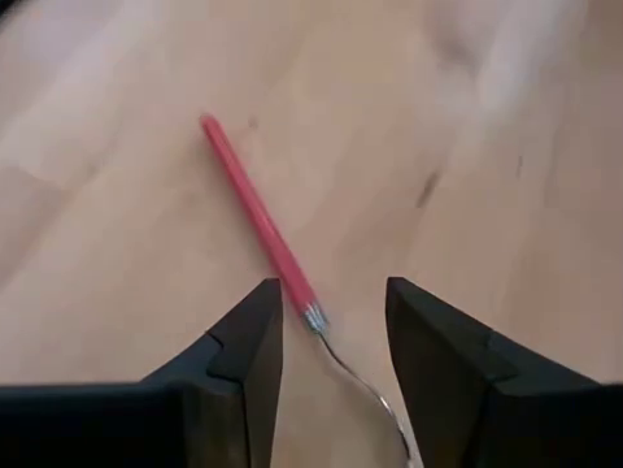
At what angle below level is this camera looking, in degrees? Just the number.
66
